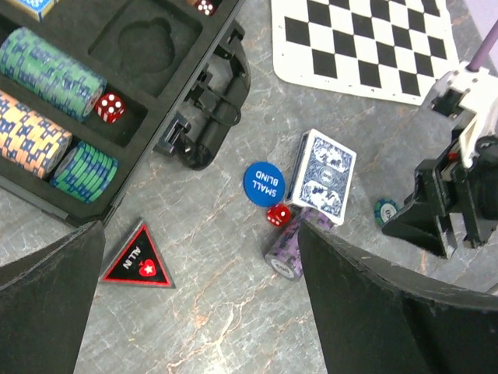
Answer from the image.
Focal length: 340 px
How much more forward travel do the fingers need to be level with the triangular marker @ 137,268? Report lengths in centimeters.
5.1 centimeters along the approach axis.
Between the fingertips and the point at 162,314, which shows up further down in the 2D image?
The point at 162,314 is further down in the 2D image.
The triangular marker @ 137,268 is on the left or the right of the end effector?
Left, judging by the image.
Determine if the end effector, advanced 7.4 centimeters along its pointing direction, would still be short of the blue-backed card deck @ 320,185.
yep
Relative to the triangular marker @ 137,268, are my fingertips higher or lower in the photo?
The fingertips are higher in the photo.
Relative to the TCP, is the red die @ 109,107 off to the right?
nope
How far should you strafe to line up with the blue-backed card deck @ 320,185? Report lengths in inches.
5.0 inches to the right, more or less.
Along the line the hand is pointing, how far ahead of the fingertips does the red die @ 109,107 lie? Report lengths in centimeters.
14.2 centimeters more.
